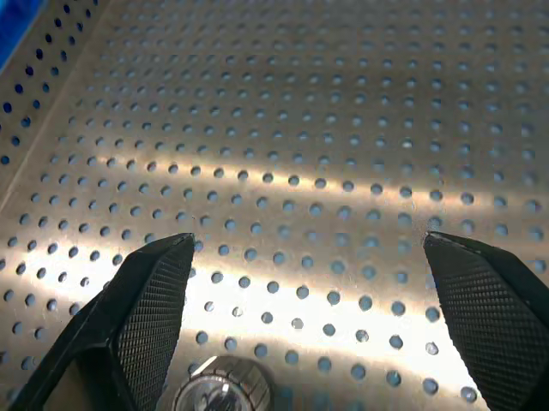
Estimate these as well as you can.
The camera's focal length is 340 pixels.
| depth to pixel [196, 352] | 18 cm |
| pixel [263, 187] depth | 22 cm |
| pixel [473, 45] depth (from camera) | 23 cm |
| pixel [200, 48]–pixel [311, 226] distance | 18 cm |
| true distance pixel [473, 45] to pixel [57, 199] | 31 cm |
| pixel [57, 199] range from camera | 24 cm |
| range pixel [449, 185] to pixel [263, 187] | 11 cm |
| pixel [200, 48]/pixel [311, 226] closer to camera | pixel [311, 226] |
